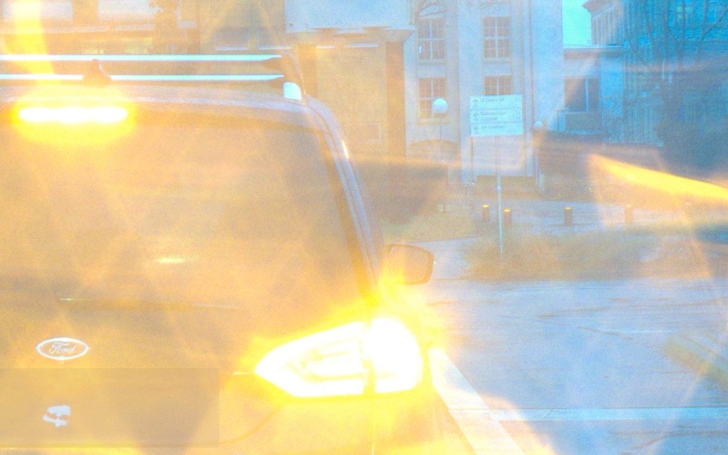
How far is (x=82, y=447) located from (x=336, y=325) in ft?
2.08

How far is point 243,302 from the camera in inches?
187

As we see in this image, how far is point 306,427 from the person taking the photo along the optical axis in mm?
4770

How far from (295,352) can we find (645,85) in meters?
8.14

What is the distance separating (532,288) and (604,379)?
0.71 meters

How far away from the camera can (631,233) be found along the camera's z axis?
1273 centimetres

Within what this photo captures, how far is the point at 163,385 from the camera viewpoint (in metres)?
4.73

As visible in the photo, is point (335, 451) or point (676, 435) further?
point (676, 435)

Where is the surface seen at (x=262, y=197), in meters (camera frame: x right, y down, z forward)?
(-0.23, -0.07, 4.79)

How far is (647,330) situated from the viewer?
12.6m

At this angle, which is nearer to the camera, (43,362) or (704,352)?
(43,362)

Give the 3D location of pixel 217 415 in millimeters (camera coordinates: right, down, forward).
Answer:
(-334, 424, 4739)

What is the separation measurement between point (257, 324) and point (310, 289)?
0.16 m

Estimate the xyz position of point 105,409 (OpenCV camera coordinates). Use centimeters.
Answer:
(-59, 41, 476)

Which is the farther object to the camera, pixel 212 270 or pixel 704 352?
pixel 704 352

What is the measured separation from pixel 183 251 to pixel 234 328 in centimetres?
23

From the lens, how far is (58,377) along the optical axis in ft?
15.5

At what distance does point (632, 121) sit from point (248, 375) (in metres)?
8.27

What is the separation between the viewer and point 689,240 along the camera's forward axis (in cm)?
1260

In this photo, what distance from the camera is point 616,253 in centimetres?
1275

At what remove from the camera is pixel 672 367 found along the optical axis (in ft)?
41.5
